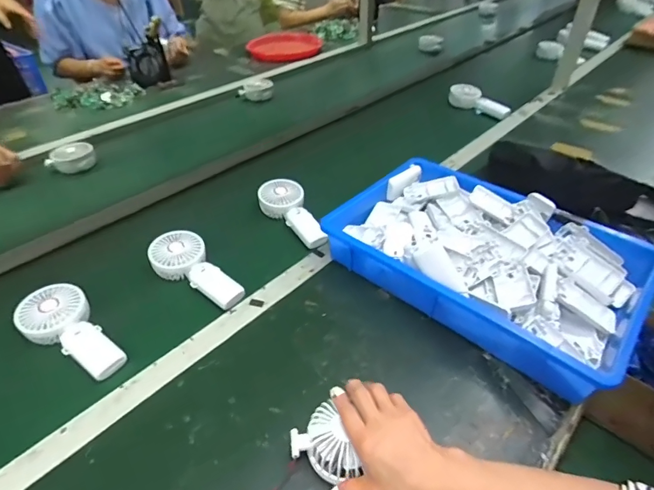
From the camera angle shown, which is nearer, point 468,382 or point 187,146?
point 468,382

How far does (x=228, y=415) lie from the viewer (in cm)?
49.2

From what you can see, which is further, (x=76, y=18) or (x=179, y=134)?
(x=76, y=18)

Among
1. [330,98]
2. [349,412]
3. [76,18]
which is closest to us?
[349,412]

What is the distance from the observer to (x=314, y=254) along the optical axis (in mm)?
706

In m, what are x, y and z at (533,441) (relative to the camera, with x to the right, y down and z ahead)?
(0.238, 0.226, 0.468)

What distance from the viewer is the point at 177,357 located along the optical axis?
54.6 cm

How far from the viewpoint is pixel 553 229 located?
0.676 m

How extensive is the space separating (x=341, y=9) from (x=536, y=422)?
1983 mm

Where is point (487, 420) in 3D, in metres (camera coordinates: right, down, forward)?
(0.191, 0.209, 0.483)

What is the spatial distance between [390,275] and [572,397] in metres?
0.266

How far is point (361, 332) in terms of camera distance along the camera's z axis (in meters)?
0.579

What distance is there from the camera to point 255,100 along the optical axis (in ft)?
4.079

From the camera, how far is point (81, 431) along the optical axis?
482mm

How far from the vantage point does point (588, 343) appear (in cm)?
54.0

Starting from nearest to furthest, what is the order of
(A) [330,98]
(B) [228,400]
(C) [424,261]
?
(B) [228,400]
(C) [424,261]
(A) [330,98]

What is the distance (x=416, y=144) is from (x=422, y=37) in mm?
787

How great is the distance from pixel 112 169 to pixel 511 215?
0.980 metres

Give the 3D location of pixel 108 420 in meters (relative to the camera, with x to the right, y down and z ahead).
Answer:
(-0.264, 0.212, 0.491)

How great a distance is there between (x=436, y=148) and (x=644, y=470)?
1.091 metres

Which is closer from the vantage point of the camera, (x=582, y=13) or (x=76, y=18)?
(x=582, y=13)

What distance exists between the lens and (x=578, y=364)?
44.7cm

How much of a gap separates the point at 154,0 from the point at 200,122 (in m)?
0.654
